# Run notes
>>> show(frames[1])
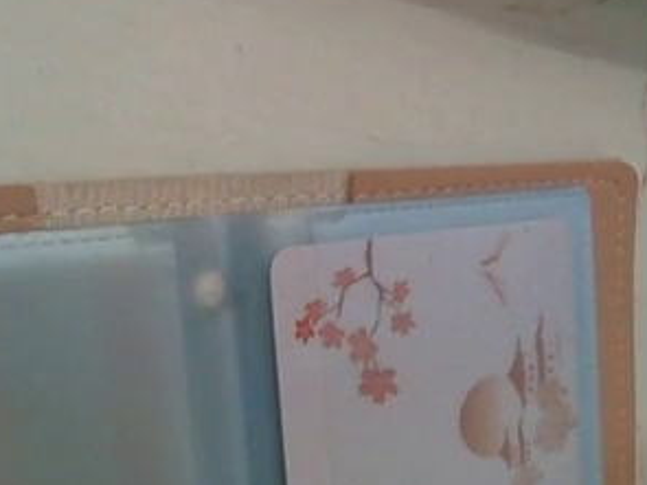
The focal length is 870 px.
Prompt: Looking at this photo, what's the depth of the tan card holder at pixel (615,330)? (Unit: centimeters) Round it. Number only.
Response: 16

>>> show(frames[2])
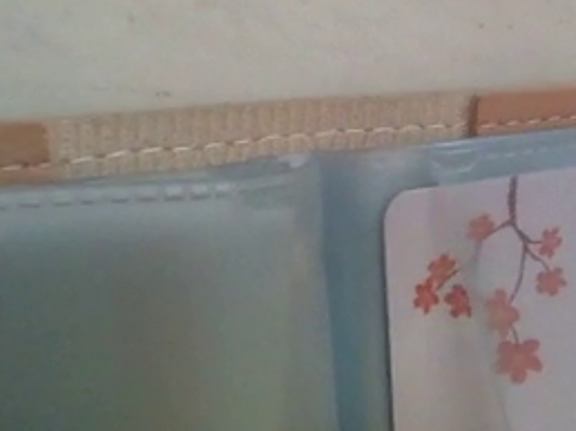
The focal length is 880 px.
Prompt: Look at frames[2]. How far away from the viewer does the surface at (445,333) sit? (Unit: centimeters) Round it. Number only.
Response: 10

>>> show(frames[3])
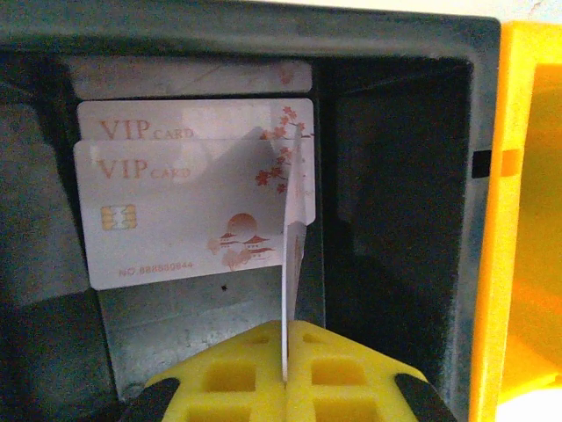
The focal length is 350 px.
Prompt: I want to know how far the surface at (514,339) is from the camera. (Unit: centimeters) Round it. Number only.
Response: 20

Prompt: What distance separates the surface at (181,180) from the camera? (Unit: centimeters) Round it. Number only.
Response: 13

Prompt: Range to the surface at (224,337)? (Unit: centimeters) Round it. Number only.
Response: 15

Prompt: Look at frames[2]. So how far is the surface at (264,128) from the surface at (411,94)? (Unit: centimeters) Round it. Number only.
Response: 2

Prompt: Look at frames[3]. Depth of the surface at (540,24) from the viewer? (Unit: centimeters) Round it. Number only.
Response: 9

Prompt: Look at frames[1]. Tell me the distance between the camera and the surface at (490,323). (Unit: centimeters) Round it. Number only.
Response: 14

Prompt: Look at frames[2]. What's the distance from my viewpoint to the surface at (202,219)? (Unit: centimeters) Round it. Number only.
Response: 9

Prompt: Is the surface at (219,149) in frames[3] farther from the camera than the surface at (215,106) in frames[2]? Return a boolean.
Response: true

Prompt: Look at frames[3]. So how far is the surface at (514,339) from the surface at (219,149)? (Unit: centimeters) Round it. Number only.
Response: 20

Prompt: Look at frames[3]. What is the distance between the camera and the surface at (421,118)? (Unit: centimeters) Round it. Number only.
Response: 10

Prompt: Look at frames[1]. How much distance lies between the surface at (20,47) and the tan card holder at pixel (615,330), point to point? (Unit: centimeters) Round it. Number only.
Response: 11

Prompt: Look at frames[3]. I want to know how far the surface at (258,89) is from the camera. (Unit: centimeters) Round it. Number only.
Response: 12

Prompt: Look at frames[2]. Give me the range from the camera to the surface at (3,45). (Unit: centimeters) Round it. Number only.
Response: 8

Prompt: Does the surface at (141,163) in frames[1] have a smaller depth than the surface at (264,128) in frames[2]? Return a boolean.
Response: false

